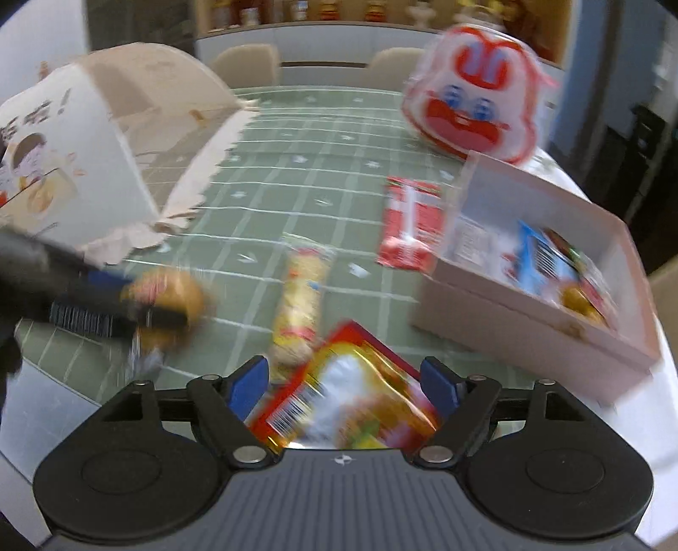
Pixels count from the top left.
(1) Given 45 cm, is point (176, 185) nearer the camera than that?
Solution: Yes
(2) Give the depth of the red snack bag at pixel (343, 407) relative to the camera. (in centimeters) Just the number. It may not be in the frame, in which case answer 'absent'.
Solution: 17.4
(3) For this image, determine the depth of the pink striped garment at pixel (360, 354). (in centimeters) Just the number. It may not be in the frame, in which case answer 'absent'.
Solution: absent
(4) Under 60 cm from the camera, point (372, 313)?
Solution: Yes
